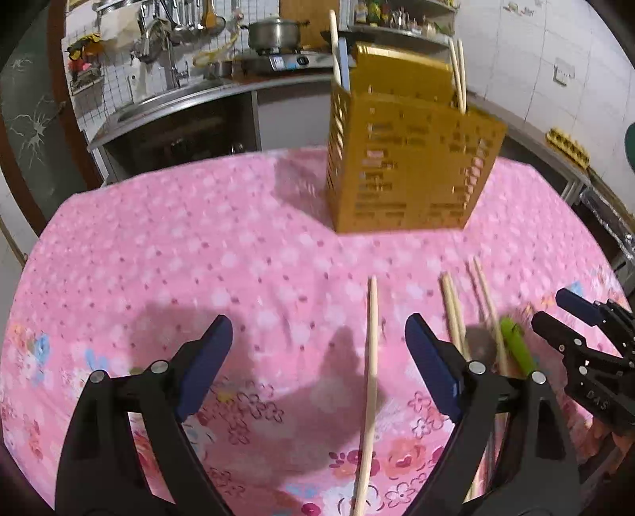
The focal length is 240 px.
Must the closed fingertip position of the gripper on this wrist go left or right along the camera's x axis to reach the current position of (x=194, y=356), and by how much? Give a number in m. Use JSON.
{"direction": "left", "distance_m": 0.044}

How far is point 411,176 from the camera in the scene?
0.608ft

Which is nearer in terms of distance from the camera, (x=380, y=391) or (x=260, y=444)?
(x=260, y=444)

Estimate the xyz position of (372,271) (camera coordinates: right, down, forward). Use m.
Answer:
(0.046, 0.015, 0.200)

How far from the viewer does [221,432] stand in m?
0.11

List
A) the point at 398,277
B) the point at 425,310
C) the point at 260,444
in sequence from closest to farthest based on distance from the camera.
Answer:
the point at 260,444 < the point at 425,310 < the point at 398,277

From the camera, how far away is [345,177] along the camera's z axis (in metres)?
0.18

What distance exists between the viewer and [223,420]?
4.71 inches

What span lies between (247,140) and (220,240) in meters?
0.91

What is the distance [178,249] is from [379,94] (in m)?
0.24

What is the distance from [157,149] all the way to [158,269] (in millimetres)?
796

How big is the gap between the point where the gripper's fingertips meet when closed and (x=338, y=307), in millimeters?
50

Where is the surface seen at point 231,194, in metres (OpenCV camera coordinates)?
(-0.098, -0.067, 0.262)

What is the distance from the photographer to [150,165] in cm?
78.9

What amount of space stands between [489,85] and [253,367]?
190.8 cm

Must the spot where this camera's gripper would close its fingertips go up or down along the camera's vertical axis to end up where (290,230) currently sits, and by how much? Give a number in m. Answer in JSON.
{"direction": "up", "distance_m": 0.056}

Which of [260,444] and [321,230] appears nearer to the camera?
[260,444]

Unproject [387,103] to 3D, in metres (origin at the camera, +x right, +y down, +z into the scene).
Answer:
(0.047, -0.099, 0.136)

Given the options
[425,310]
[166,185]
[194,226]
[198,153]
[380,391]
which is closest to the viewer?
[380,391]

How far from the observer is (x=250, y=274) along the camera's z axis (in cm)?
19.4

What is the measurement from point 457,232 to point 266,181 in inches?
8.89

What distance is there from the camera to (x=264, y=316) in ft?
0.56

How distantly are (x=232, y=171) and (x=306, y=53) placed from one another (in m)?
1.05

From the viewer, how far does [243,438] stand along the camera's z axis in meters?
0.11

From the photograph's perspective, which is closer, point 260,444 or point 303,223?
point 260,444

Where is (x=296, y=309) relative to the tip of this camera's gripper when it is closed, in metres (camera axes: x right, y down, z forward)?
(-0.015, 0.006, 0.045)

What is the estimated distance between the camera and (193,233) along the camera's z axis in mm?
221
